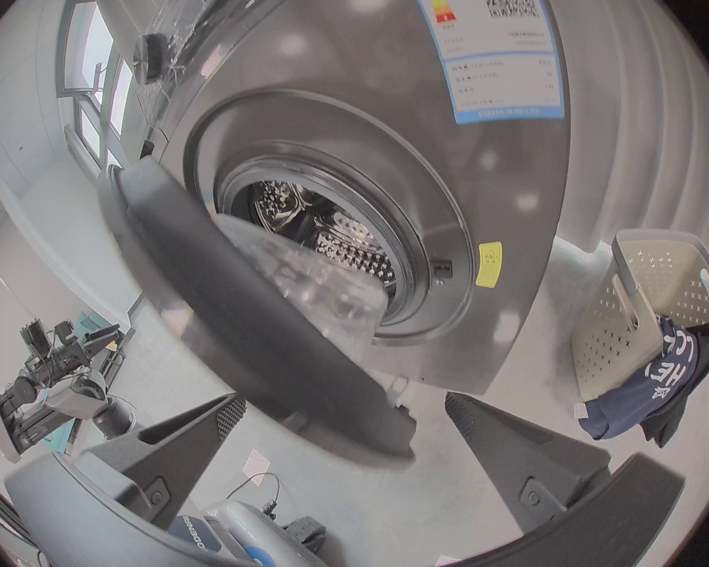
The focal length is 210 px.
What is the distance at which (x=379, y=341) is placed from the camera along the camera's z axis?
1.390 ft

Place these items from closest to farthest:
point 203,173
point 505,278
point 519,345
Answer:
point 505,278 → point 203,173 → point 519,345

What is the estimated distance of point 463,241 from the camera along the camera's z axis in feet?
0.56

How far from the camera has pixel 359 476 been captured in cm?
44.3

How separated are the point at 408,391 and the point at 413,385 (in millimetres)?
22

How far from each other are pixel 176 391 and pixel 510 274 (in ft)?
4.96

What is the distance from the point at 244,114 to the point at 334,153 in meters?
0.09

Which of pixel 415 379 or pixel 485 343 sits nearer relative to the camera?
pixel 485 343

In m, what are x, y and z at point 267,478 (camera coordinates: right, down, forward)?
(-0.269, 0.625, 0.491)

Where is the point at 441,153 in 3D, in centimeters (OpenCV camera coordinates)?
(5.8, -8.5, 12.2)

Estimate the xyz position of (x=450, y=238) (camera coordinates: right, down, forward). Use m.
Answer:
(0.084, -0.039, 0.177)

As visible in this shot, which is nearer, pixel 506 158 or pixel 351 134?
pixel 506 158

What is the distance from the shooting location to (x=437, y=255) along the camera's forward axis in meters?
0.20

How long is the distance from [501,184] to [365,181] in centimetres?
10.4

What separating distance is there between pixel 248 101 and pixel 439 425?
69.4cm

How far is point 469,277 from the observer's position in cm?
19.8

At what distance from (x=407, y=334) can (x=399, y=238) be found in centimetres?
20.3

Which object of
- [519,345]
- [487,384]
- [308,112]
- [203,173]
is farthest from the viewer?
[519,345]

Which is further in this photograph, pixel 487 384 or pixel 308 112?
pixel 487 384

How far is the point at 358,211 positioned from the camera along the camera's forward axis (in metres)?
0.19

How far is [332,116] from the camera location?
0.13m

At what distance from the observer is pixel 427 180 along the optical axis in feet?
0.47

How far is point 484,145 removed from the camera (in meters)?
0.11
